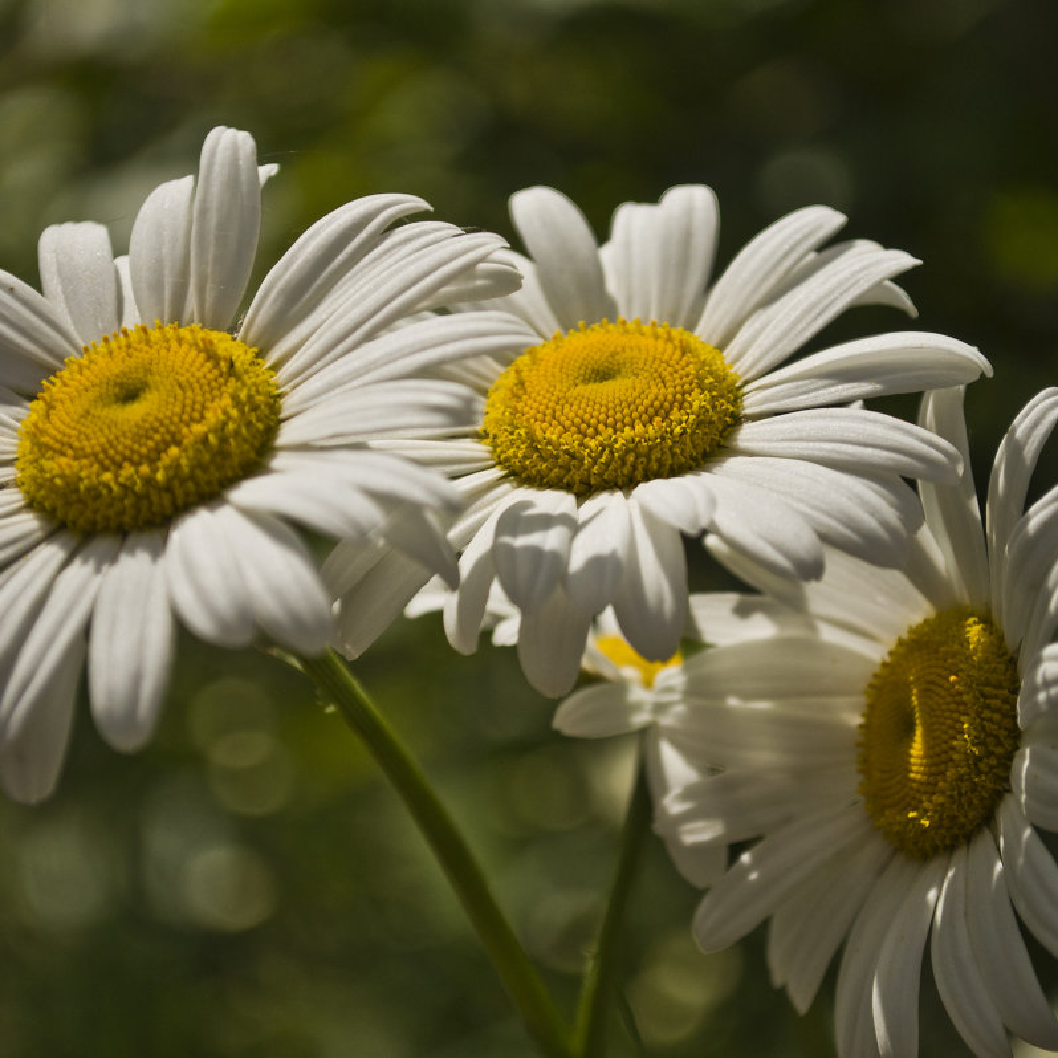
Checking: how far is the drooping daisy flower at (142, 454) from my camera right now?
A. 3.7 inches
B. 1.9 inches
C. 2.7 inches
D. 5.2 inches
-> D. 5.2 inches
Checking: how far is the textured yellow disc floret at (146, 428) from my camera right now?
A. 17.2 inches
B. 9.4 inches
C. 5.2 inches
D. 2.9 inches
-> C. 5.2 inches
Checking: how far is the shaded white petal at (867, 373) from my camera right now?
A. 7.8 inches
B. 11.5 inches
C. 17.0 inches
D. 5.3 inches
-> D. 5.3 inches
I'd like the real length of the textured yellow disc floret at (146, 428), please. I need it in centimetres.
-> 1.8 centimetres
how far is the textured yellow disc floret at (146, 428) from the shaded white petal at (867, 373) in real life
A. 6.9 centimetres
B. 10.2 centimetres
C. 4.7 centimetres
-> C. 4.7 centimetres
